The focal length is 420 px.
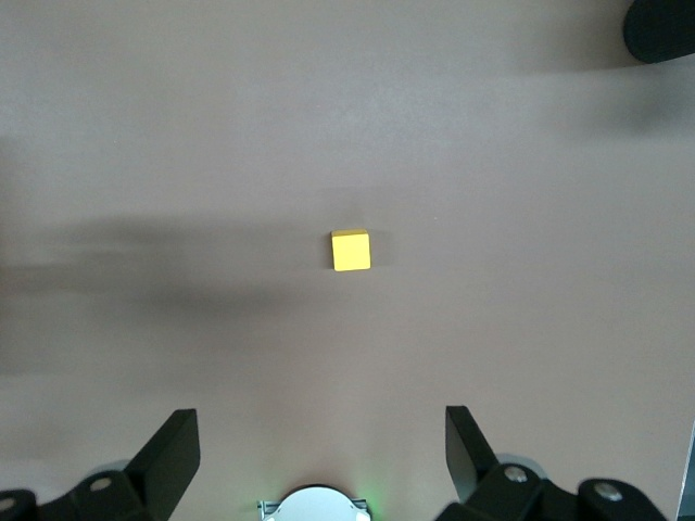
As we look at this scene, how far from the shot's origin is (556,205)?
0.619m

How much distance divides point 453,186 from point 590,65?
0.245 m

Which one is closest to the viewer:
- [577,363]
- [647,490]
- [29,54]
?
[29,54]

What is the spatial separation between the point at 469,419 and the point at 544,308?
58.5 cm

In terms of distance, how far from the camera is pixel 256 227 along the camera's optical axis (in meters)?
0.607

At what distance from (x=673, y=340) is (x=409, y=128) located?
556 mm

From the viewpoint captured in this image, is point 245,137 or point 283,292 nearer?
point 245,137

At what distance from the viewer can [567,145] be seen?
59.9cm

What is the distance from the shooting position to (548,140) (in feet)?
1.953

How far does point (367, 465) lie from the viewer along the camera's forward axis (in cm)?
71.4

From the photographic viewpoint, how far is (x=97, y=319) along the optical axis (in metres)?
0.628

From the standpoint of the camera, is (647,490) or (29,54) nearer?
(29,54)

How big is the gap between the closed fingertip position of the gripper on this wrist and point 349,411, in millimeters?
555

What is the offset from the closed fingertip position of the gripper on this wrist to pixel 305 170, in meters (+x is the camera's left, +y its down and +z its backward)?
(0.052, -0.188, -0.427)

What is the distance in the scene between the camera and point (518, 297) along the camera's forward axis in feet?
2.139

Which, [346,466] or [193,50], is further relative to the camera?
[346,466]

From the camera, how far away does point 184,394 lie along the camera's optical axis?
0.666m

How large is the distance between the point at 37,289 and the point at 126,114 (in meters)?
0.292

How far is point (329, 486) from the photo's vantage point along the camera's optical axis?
28.41 inches

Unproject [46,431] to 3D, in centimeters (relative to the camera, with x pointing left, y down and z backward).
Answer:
(49.0, 27.3, -67.0)

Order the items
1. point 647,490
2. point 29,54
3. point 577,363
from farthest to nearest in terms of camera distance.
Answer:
point 647,490, point 577,363, point 29,54

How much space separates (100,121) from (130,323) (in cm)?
29.3

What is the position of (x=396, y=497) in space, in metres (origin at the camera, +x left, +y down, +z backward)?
(-0.082, 0.414, -0.734)

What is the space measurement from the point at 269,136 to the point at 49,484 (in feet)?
2.235

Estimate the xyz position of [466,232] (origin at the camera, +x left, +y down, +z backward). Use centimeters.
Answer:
(-17.2, -4.4, -62.3)

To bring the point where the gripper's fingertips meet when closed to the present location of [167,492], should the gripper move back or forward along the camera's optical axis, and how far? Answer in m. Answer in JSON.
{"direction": "back", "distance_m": 0.039}

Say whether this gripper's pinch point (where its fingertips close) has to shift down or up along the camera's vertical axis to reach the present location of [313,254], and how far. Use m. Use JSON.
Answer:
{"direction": "up", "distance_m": 0.071}
